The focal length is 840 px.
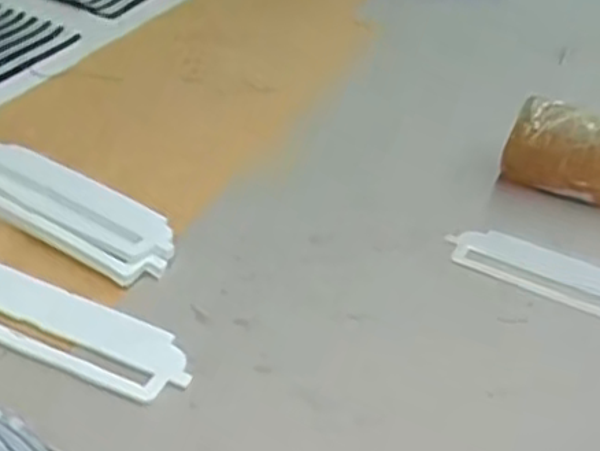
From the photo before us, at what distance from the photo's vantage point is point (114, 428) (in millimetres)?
434

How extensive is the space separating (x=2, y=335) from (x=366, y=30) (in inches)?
21.24

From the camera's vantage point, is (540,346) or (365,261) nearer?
(540,346)

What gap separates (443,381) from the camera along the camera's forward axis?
0.480 metres

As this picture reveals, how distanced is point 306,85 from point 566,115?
0.888 feet

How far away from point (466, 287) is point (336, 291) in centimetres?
8.8

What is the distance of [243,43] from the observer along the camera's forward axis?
2.675ft

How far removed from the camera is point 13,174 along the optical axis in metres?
0.579

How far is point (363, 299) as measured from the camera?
0.529 m

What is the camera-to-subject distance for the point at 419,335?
0.513 metres

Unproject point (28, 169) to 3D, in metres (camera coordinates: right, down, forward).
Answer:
(-0.191, -0.039, 0.584)

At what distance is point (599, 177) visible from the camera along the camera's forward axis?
23.93 inches

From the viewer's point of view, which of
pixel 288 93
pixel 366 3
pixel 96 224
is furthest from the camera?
pixel 366 3

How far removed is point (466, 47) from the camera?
0.981m

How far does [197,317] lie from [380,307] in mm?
114

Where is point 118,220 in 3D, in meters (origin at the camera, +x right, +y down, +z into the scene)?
(-0.120, -0.004, 0.552)

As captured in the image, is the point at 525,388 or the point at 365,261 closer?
the point at 525,388

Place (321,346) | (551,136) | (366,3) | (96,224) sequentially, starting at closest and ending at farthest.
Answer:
(321,346)
(96,224)
(551,136)
(366,3)

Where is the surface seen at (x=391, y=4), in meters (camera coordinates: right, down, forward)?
(0.111, -0.270, 1.024)

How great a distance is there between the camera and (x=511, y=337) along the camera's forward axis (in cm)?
51.5

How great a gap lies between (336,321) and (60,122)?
12.43 inches

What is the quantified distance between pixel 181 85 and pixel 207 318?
0.314 meters

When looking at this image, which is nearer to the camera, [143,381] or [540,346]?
[143,381]
